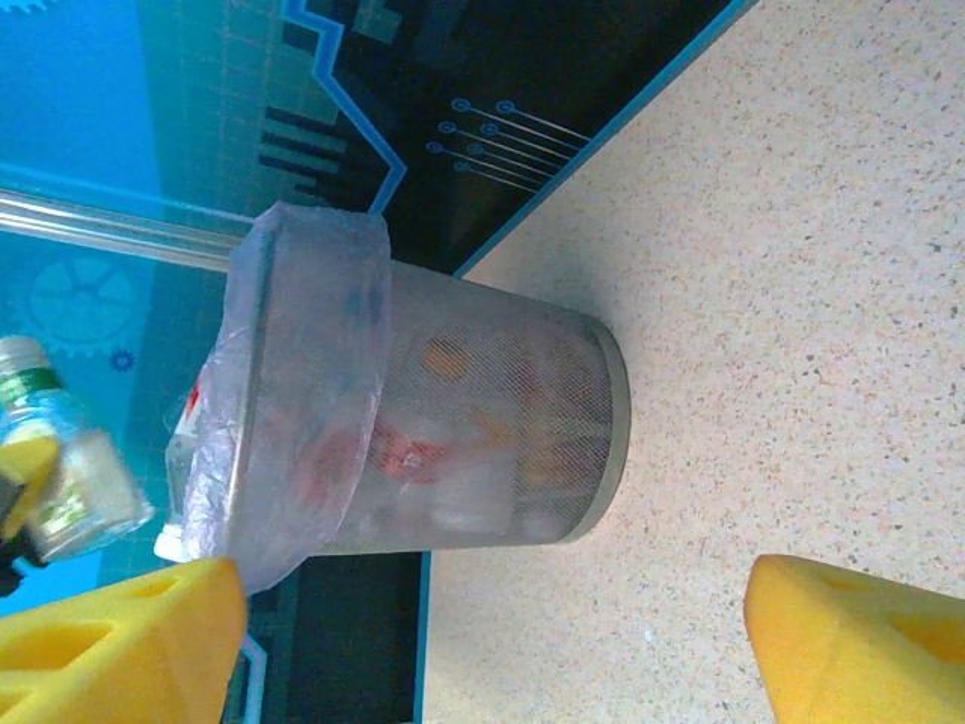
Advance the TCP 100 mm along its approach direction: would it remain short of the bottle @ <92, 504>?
yes
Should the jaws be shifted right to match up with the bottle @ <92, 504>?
no
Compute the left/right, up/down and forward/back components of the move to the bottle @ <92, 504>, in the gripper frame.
264 mm left, 182 mm down, 240 mm forward
